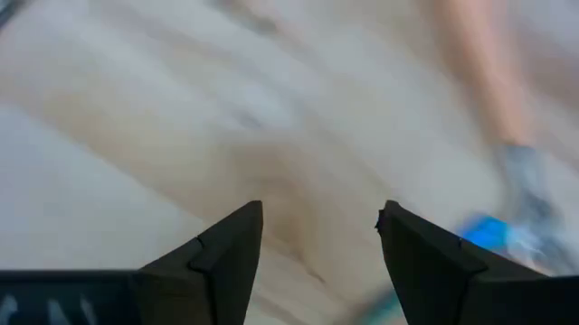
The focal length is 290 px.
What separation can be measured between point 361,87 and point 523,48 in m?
0.079

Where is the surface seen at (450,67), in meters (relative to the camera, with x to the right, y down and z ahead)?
(0.069, -0.043, 0.128)

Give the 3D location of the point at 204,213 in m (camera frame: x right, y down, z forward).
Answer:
(-0.036, 0.020, 0.118)

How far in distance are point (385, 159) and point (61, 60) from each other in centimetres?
13.4

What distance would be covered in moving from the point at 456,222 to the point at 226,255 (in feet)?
0.354

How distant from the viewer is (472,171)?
132mm

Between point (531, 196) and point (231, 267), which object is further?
point (531, 196)

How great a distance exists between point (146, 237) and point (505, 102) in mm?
166

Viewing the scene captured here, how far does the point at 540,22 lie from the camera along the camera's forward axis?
13.3 centimetres

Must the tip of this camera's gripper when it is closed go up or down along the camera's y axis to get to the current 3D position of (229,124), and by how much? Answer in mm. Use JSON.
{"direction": "up", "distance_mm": 35}

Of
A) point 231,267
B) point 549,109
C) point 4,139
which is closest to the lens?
point 231,267

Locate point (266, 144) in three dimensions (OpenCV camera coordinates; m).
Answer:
(-0.011, -0.008, 0.120)

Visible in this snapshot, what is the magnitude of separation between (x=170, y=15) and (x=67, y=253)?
0.330 feet

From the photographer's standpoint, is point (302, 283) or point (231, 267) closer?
point (231, 267)

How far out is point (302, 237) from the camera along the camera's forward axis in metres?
0.124

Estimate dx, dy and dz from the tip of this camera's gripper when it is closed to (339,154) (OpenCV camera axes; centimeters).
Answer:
(0.9, -2.2, 1.5)

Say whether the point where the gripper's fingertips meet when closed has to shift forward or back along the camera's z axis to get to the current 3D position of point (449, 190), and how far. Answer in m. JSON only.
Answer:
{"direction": "forward", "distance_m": 0.021}

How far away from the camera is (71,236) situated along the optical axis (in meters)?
0.113

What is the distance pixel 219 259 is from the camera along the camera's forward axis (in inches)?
2.59

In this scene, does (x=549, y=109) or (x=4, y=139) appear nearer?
(x=4, y=139)

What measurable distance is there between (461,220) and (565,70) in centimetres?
8.6

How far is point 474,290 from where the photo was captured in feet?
0.183

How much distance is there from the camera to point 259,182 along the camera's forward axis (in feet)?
0.396

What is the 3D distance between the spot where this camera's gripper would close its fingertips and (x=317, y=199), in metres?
0.015

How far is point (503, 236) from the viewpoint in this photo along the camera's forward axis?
135mm

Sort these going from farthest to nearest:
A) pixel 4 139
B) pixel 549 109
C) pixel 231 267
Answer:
pixel 549 109 → pixel 4 139 → pixel 231 267

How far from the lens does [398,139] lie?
12.7 centimetres
